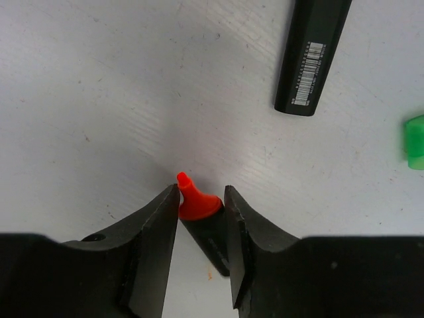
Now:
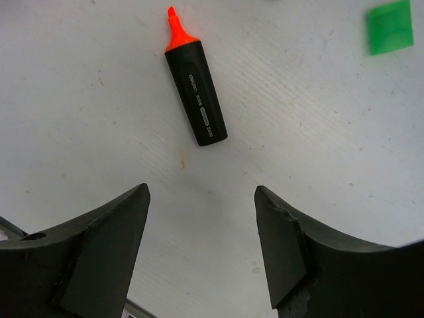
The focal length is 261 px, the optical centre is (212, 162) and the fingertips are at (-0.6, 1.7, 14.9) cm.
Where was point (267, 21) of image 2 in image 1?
[292, 139]
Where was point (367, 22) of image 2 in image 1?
[404, 128]
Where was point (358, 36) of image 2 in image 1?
[392, 143]
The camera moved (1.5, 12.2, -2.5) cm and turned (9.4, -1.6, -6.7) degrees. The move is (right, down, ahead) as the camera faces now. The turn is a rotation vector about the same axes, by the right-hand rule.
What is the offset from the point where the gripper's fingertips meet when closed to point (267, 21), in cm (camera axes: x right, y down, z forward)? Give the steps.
Same point in image 1: (292, 139)
Lens distortion: small
Corrected for the turn = (292, 139) rotated by (-9.4, 1.6, 6.7) degrees = (300, 192)
Disparity in y = 192 - 21 = 171 px
Pixels from centre = 192 - 162 = 30 px
Depth = (focal length * move down - pixels from centre * move ahead) / disparity = (261 * 12.2 - 30 * (-2.5)) / 171 = (3184.2 - (-75)) / 171 = 3259.2 / 171 = 19.1 cm
Right of the camera: about 4.1 cm
Down from the camera: about -10.5 cm
Offset = (right, down, depth) - fingertips = (4.1, -10.5, 19.1) - (-0.6, 1.7, 14.9) = (4.7, -12.2, 4.2) cm
Would closing now pinch that exact spot? no
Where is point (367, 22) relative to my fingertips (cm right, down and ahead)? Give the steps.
Same point in image 1: (404, 128)
Lens distortion: small
Corrected for the turn = (404, 128) rotated by (-9.4, 1.6, 6.7) degrees = (416, 194)
Disparity in y = 194 - 22 = 172 px
Pixels from centre = 194 - 162 = 32 px
Depth = (focal length * move down - pixels from centre * move ahead) / disparity = (261 * 12.2 - 32 * (-2.5)) / 172 = (3184.2 - (-80)) / 172 = 3264.2 / 172 = 19.0 cm
Right of the camera: about 11.5 cm
Down from the camera: about -10.4 cm
Offset = (right, down, depth) - fingertips = (11.5, -10.4, 19.0) - (-0.6, 1.7, 14.9) = (12.1, -12.1, 4.1) cm
Would closing now pinch that exact spot? no
